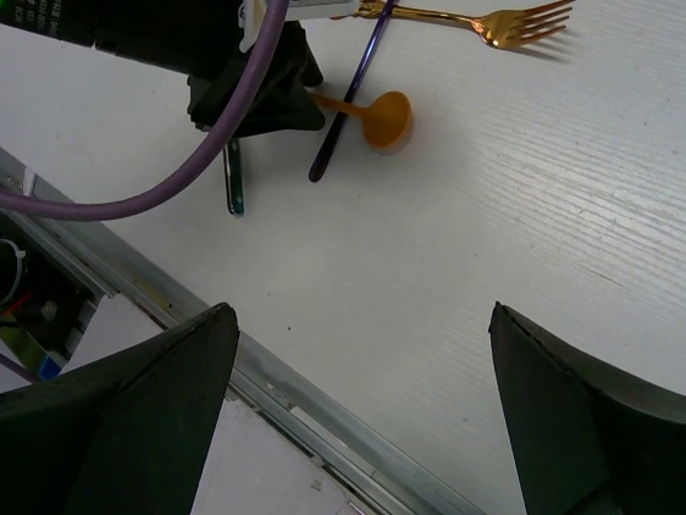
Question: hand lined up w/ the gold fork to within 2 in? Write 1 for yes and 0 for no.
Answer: 0

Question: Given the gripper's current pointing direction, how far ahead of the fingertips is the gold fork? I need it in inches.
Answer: 9.4 in

